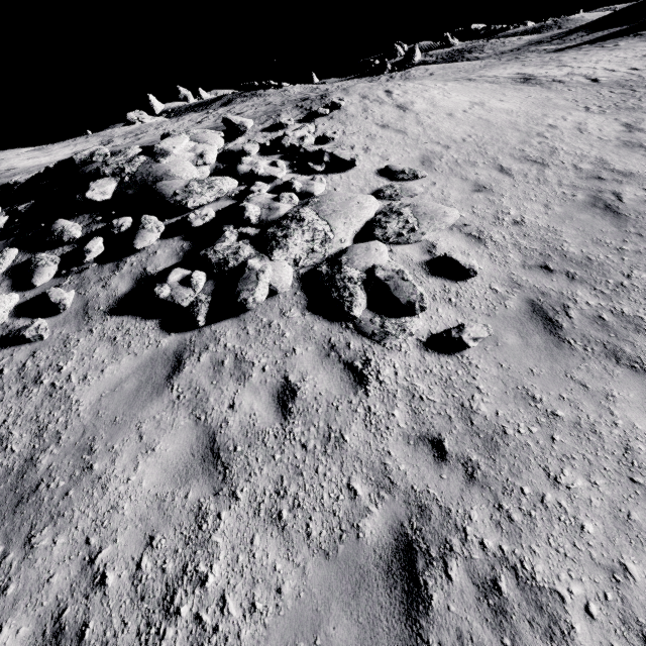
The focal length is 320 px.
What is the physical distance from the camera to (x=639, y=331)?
464 centimetres

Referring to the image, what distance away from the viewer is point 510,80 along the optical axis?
18500 mm

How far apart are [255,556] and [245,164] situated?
863 cm

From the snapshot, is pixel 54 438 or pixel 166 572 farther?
pixel 54 438

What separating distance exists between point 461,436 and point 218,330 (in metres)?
4.01

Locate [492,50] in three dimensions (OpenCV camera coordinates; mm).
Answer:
(27709, -44583, 52938)

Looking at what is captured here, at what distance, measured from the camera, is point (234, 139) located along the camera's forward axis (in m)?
10.5

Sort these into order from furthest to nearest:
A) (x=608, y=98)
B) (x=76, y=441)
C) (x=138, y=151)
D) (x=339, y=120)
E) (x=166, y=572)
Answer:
1. (x=608, y=98)
2. (x=339, y=120)
3. (x=138, y=151)
4. (x=76, y=441)
5. (x=166, y=572)

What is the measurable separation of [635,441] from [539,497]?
134 centimetres

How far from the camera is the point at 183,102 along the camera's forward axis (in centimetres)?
5775

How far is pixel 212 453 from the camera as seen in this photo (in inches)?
161

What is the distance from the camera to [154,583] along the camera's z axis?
3.23 m

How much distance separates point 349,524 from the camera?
3.43 meters

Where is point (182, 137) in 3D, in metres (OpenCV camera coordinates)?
(-4.07, -5.35, 9.33)

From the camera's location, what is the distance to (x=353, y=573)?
311 cm

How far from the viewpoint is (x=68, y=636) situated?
9.89 ft

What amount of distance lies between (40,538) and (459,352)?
5689mm

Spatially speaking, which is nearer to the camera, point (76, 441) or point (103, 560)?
point (103, 560)

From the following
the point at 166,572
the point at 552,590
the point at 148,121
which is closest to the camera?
the point at 552,590

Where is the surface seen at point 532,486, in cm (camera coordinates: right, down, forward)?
(223, 173, 344)

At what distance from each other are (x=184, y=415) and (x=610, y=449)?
17.0 ft

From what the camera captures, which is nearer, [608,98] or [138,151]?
[138,151]

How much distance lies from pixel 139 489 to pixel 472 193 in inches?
342
